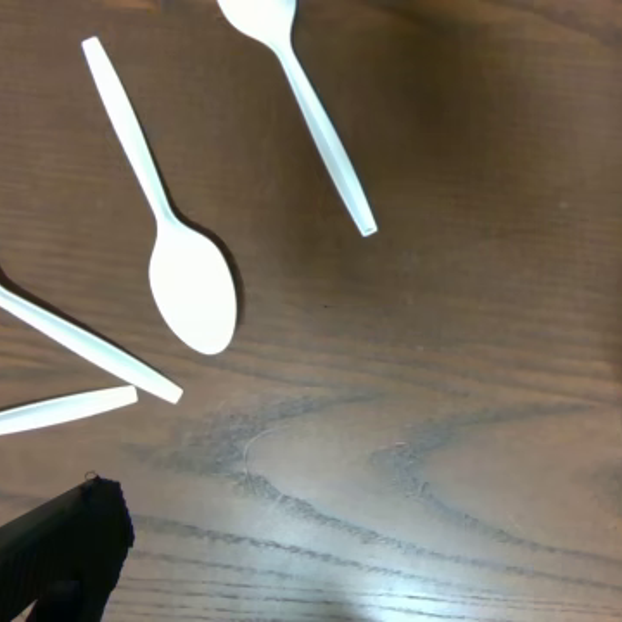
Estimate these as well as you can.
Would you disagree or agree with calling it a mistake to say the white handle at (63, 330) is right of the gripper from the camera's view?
agree
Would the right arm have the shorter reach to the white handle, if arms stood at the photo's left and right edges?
no
